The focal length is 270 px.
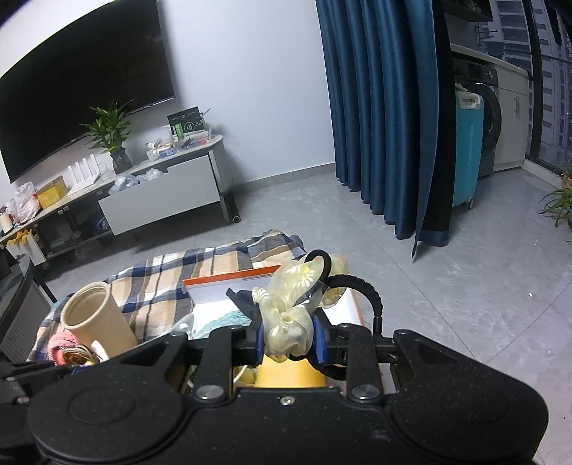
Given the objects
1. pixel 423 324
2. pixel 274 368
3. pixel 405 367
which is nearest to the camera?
pixel 405 367

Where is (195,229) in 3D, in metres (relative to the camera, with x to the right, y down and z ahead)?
(-0.524, -0.117, 1.427)

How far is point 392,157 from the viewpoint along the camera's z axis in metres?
0.978

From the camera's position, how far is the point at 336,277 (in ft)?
0.464

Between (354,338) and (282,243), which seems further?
(282,243)

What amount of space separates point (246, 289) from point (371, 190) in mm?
1024

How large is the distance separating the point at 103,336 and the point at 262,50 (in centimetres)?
159.1

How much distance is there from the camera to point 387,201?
1.108 meters

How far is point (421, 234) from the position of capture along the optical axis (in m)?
0.972

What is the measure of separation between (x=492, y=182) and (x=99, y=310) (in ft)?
6.917

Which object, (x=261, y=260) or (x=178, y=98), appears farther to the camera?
(x=178, y=98)

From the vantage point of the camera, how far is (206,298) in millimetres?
377

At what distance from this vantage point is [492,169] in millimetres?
1461

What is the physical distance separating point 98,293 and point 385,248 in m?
1.012

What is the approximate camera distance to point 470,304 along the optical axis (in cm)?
74.3

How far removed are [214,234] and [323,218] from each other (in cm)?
56.7

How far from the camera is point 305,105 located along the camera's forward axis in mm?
1475

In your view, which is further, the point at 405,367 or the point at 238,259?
the point at 238,259

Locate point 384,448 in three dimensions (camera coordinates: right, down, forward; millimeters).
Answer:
(18, 38, 38)

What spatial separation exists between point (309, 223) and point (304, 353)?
1204 mm

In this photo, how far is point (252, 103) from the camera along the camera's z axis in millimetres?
1404

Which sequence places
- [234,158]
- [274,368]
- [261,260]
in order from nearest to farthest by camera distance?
[274,368] → [261,260] → [234,158]

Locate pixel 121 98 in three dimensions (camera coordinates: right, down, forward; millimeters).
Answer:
(-947, -857, 1101)
